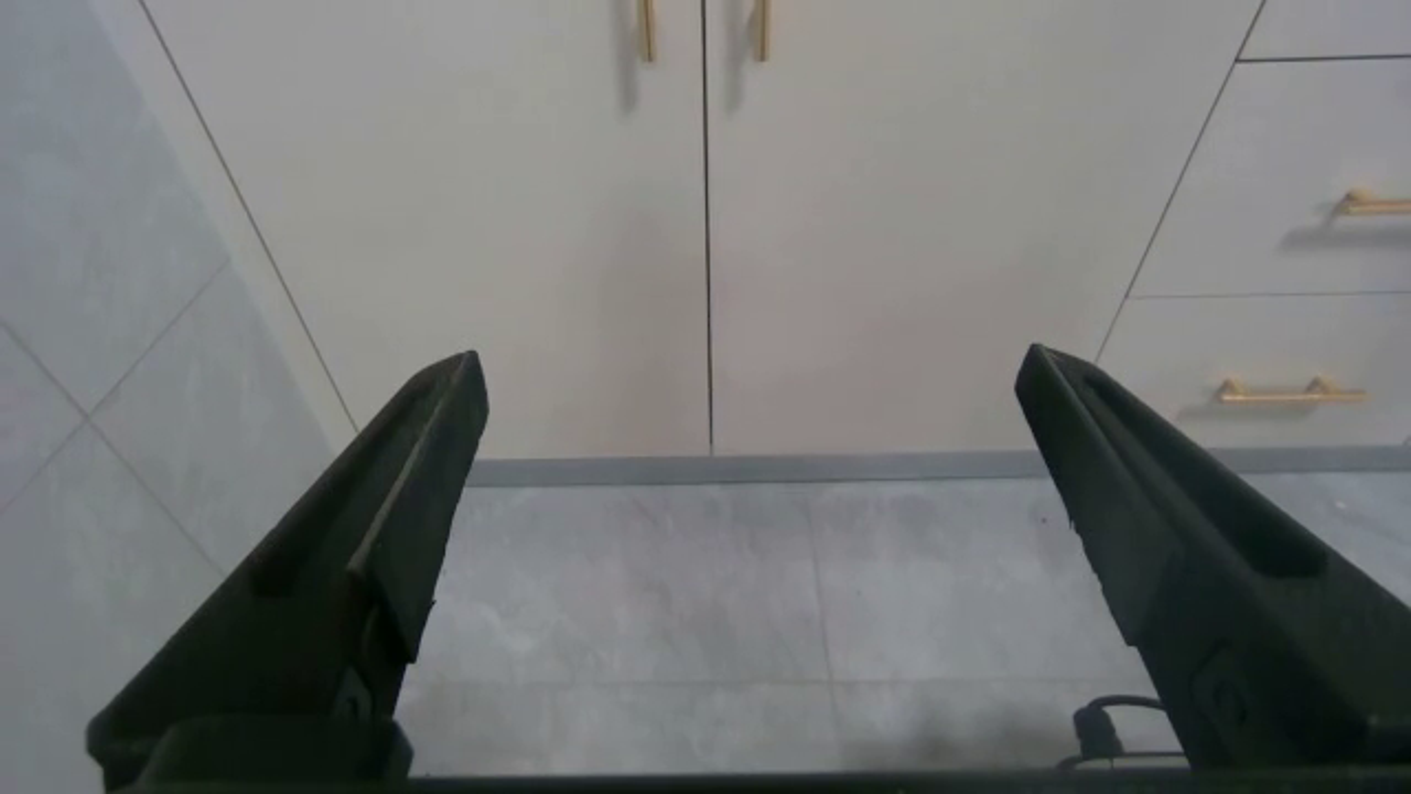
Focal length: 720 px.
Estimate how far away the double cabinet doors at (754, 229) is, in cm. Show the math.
Real size ≈ 84.1 cm
Endpoints: (261, 229), (1151, 229)
Size in the image = 1151 − 261 = 890 px
Distance from the camera = focal length × real size ÷ size in the image = 720 × 84.1 ÷ 890 = 68.0 cm
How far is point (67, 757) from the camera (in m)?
0.484
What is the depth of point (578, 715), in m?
0.783
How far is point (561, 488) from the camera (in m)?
1.007
